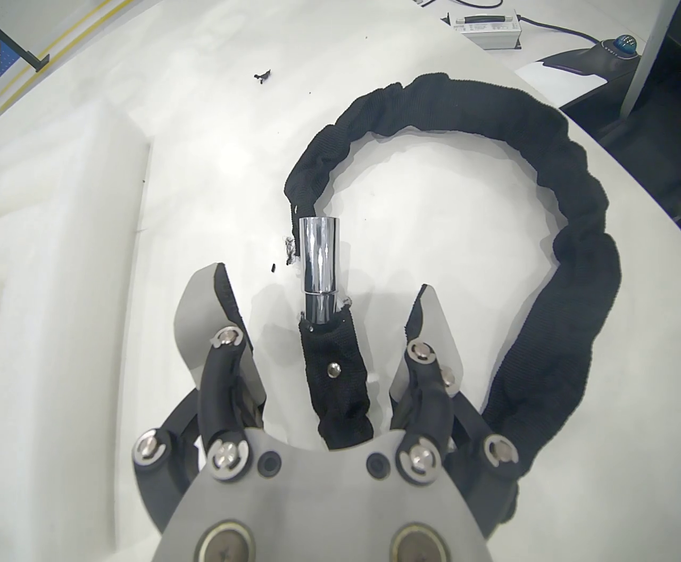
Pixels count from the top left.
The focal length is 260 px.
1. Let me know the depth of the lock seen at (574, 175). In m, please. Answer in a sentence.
The distance between the lens and the lock seen at (574, 175) is 0.120 metres.
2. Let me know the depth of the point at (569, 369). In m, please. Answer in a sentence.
The distance between the lens and the point at (569, 369) is 0.104 metres.
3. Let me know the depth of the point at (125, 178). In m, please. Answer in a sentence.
The distance between the lens and the point at (125, 178) is 0.184 metres.
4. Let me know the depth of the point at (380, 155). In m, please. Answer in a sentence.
The distance between the lens and the point at (380, 155) is 0.170 metres.
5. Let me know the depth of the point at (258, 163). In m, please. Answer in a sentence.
The distance between the lens and the point at (258, 163) is 0.186 metres.
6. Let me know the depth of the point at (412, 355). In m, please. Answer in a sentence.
The distance between the lens and the point at (412, 355) is 0.089 metres.
